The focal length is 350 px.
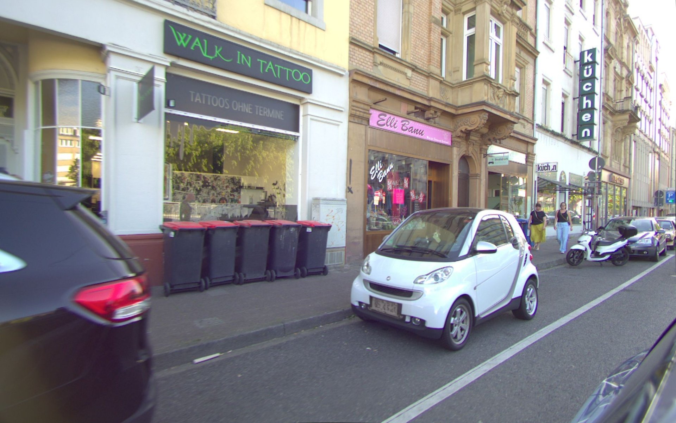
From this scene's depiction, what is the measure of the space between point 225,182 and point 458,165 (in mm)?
7369

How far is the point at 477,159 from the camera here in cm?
1256

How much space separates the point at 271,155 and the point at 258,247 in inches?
186

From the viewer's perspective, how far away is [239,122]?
6858 mm

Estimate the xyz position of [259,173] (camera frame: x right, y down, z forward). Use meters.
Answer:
(-2.31, -1.00, 10.87)

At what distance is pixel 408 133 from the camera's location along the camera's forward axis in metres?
9.84

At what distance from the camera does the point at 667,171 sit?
144 feet

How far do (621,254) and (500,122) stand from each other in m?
5.35

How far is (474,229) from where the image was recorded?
4.20 meters

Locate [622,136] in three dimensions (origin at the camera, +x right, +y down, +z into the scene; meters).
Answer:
(22.69, -5.33, 27.44)

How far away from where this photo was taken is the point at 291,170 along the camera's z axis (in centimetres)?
805

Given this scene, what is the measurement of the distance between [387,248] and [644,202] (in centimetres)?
4061

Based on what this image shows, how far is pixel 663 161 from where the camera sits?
141 feet

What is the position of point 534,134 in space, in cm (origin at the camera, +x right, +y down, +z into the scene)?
(893, -313, 1553)

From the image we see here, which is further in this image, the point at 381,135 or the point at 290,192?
the point at 381,135

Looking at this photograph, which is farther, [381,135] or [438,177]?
[438,177]

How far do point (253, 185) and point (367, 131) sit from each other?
3.79 meters

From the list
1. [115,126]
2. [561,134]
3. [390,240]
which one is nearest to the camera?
[390,240]

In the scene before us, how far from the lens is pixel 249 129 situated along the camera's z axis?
7057 millimetres

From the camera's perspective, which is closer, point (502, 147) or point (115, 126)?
point (115, 126)

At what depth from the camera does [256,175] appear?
36.1 ft

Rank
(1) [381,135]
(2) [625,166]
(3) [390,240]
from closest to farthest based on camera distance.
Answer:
1. (3) [390,240]
2. (1) [381,135]
3. (2) [625,166]

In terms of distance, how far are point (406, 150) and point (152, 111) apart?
6.44 meters
